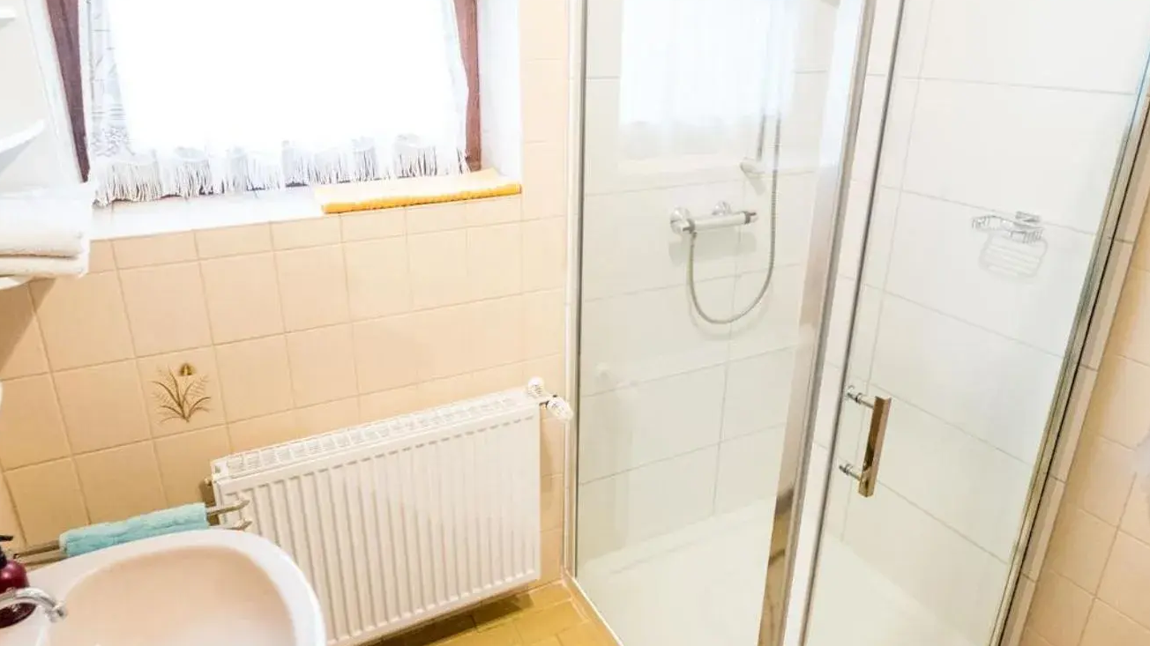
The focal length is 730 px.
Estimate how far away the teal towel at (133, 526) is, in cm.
132.1
